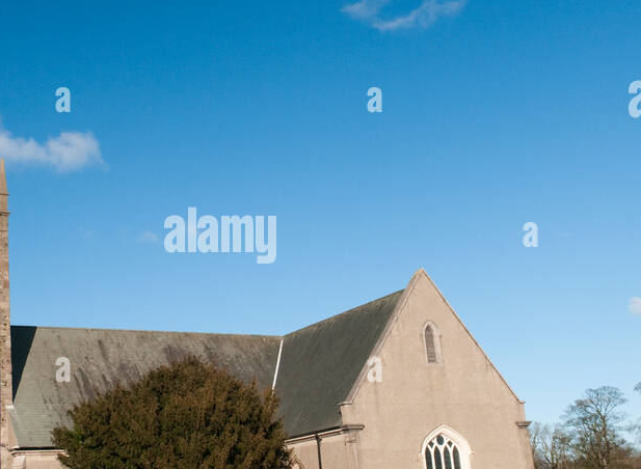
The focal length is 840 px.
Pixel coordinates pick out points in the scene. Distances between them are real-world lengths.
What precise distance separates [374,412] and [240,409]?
7.49 metres

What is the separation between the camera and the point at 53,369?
30037 millimetres

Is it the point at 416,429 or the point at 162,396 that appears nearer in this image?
the point at 162,396

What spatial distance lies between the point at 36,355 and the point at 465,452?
15837 mm

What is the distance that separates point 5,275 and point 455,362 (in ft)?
53.0

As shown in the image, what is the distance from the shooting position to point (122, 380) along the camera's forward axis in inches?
1212

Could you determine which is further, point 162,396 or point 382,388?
point 382,388

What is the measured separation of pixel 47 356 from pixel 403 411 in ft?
43.6

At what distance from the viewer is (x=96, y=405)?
20566 mm

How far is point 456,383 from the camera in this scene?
29385 mm

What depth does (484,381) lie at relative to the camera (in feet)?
98.4

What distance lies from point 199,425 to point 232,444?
35.8 inches

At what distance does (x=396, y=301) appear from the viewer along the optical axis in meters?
29.5

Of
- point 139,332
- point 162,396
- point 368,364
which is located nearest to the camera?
point 162,396

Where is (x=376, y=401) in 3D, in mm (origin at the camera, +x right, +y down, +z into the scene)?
(1795, 5473, 27446)

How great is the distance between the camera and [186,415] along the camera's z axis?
19667mm

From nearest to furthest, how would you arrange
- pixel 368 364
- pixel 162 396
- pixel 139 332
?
pixel 162 396 → pixel 368 364 → pixel 139 332

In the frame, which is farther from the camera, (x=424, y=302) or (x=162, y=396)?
(x=424, y=302)

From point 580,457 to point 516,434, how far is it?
88.6 feet

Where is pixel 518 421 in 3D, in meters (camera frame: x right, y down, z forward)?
(6.89, 6.63, 30.06)

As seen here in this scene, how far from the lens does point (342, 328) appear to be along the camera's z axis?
31869mm

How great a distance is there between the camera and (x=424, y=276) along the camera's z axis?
30.0 m

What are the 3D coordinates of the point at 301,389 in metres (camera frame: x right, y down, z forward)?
(-0.71, 5.77, 30.78)
